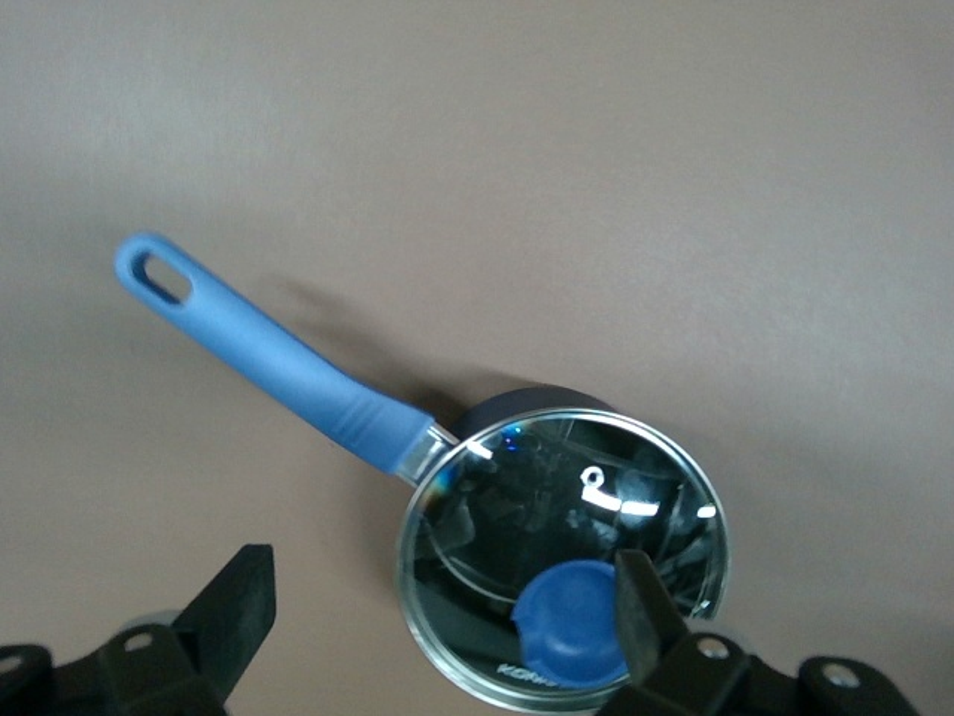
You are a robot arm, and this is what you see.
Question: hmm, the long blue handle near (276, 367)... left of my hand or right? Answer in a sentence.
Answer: In this image, the long blue handle near (276, 367) sits on the gripper's left.

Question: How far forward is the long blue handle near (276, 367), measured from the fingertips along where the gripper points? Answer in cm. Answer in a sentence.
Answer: Along where the gripper points, the separation between its tips and the long blue handle near (276, 367) is 10.3 cm.

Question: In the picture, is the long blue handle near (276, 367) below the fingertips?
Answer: No.

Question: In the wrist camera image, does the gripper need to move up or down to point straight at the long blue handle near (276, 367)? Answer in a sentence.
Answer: To be aimed dead at the long blue handle near (276, 367), I should move in my camera view up.

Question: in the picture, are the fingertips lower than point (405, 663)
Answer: No.

